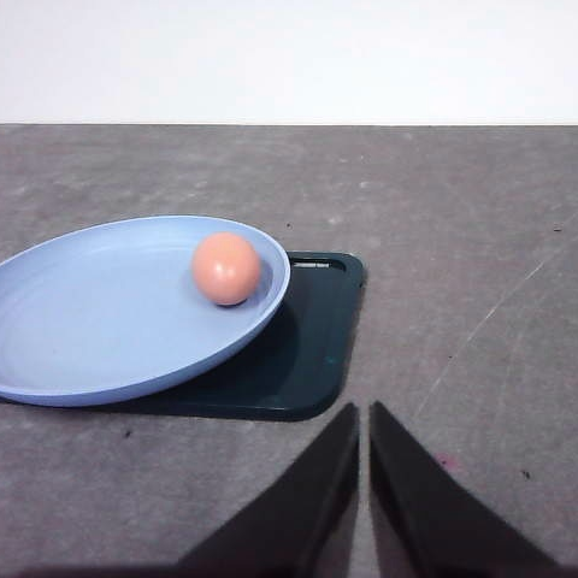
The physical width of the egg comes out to 44 mm.
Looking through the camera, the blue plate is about 351 mm away.
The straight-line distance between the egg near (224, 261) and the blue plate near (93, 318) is 95 mm.
